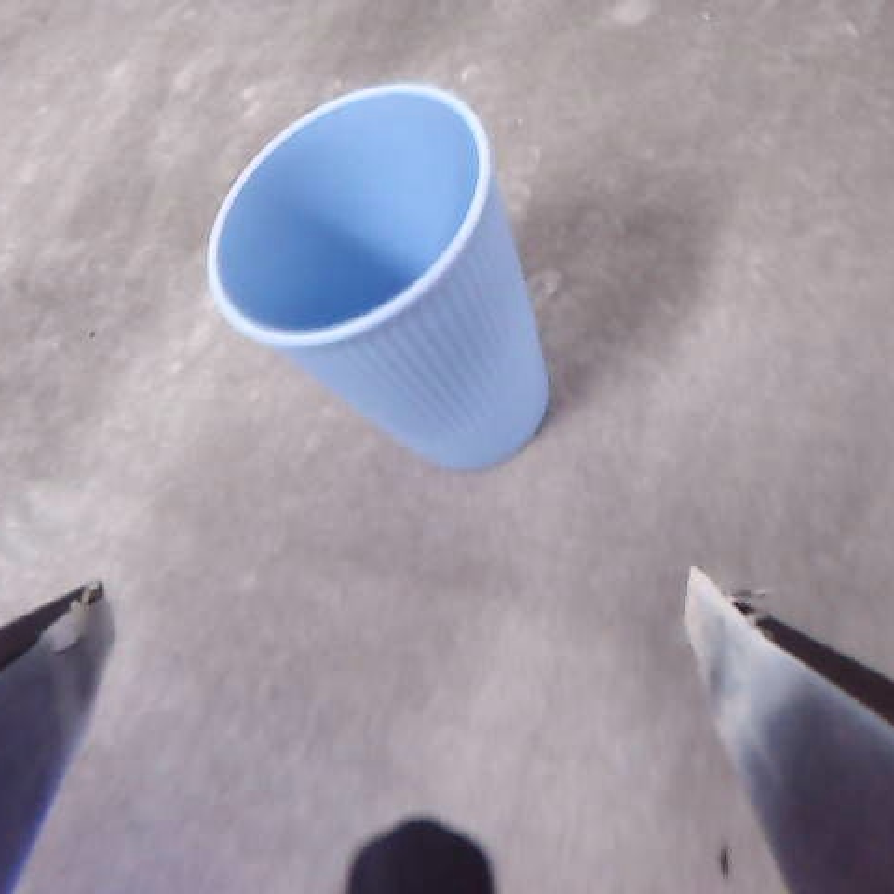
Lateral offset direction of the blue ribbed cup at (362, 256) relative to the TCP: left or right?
Left.
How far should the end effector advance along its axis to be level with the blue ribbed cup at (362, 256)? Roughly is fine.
17 cm.
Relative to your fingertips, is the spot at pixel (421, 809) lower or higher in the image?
Lower.
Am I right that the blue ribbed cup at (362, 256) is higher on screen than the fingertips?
Yes.
